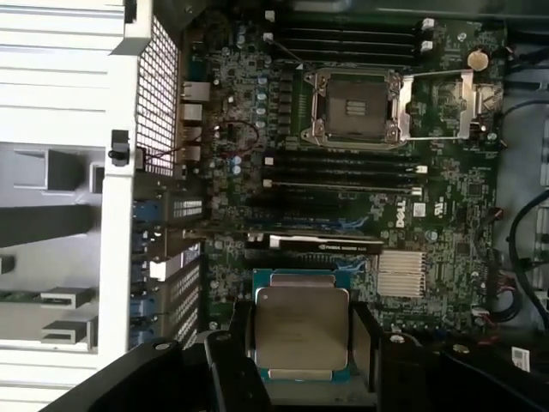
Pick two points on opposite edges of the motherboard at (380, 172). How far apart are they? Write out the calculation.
Physical size ≈ 29.6 cm
Edge pixels: (193, 169), (497, 175)
Size in the image = sqrt((497 - 193)^2 + (175 - 169)^2) = 304 px
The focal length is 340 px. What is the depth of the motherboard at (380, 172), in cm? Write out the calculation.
Depth = focal length * physical size / size in the image = 340 * 29.6 / 304 = 33.1 cm
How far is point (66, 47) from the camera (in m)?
0.352
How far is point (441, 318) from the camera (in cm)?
33.4
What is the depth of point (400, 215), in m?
0.332
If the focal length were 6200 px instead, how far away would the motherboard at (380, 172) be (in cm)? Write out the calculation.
Depth = focal length * physical size / size in the image = 6200 * 29.6 / 304 = 603.7 cm
